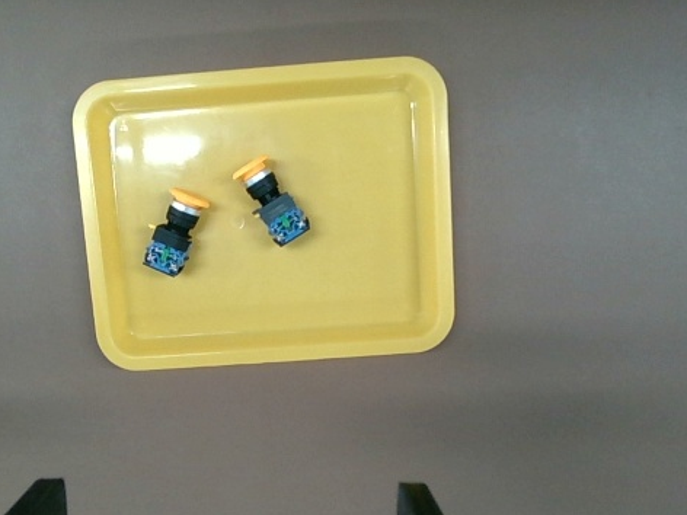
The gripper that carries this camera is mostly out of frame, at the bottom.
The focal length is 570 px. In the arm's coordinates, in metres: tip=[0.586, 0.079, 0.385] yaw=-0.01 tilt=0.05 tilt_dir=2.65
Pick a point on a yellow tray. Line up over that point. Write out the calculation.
Yellow tray: at (352, 134)
Where the gripper would land: (275, 313)
Error right in the image: about 0.074 m
Error up in the image: about 0.170 m
Image right, in the arm's axes = (cos(yaw), sin(yaw)) = (cos(-0.01), sin(-0.01)) = (1.000, -0.010)
Image up, in the arm's axes = (-sin(yaw), cos(yaw)) = (0.010, 1.000)
Move = error right * image right + error up * image up = 0.074 * (1.000, -0.010) + 0.170 * (0.010, 1.000) = (0.076, 0.169) m
New position = tip + move = (0.586, 0.079) + (0.076, 0.169) = (0.662, 0.248) m
Distance to move = sqrt(0.076^2 + 0.169^2) = 0.185 m
Lined up to begin with (within 0.02 m)? 0.185 >= 0.02, so no
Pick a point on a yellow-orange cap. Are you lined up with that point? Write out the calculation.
Yellow-orange cap: at (256, 165)
Where the gripper would land: (275, 313)
Error right in the image: about -0.014 m
Error up in the image: about 0.138 m
Image right, in the arm's axes = (cos(yaw), sin(yaw)) = (cos(-0.01), sin(-0.01)) = (1.000, -0.010)
Image up, in the arm's axes = (-sin(yaw), cos(yaw)) = (0.010, 1.000)
Move = error right * image right + error up * image up = -0.014 * (1.000, -0.010) + 0.138 * (0.010, 1.000) = (-0.013, 0.138) m
New position = tip + move = (0.586, 0.079) + (-0.013, 0.138) = (0.573, 0.217) m
Distance to move = sqrt((-0.013)^2 + 0.138^2) = 0.139 m
Lined up (within 0.02 m)? 0.139 >= 0.02, so no
